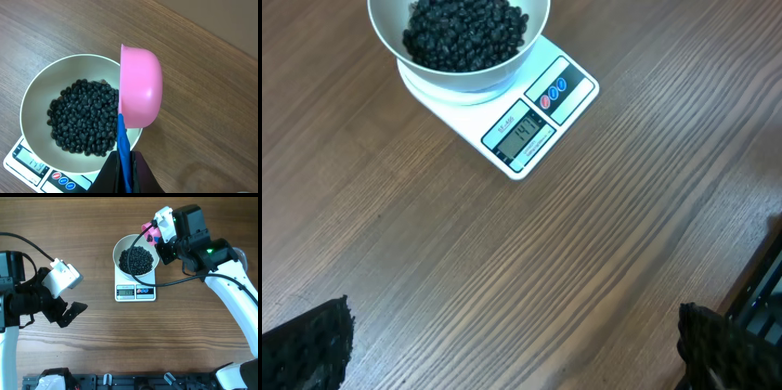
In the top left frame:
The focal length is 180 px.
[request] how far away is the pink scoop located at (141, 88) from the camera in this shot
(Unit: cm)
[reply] 11.2cm
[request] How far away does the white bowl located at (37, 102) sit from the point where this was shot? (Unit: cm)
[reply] 25.6cm
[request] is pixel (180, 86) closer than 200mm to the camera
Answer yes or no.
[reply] No
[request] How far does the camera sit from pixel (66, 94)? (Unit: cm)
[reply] 29.2cm
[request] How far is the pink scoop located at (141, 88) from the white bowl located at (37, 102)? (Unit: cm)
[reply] 20.5cm
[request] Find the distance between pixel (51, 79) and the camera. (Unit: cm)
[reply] 26.4cm
